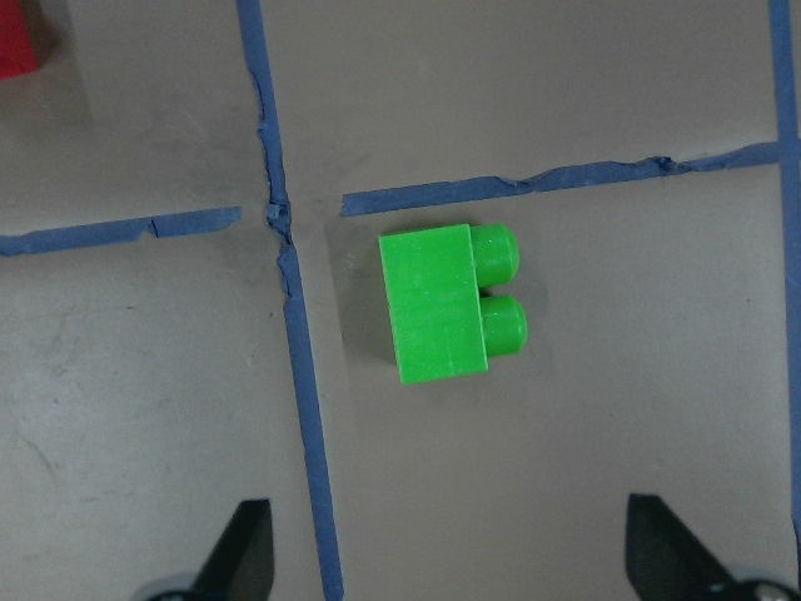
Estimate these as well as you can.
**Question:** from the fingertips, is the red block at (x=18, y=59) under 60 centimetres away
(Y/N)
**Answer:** Y

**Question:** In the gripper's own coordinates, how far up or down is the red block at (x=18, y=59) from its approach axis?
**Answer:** up: 14.7 centimetres

